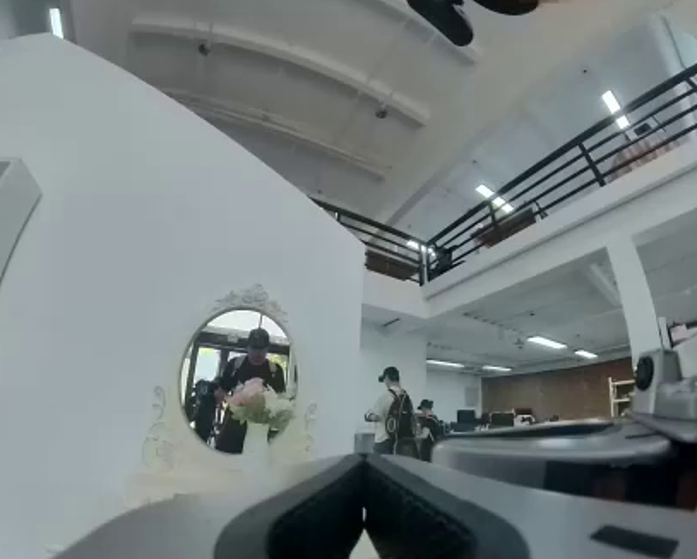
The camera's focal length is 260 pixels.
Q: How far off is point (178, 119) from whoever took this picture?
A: approx. 46.7 inches
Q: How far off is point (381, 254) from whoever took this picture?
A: approx. 138.2 inches
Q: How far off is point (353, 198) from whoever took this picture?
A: approx. 230.6 inches
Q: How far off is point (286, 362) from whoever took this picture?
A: approx. 37.3 inches
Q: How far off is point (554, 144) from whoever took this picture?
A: approx. 116.6 inches
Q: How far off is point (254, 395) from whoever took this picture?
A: approx. 29.7 inches
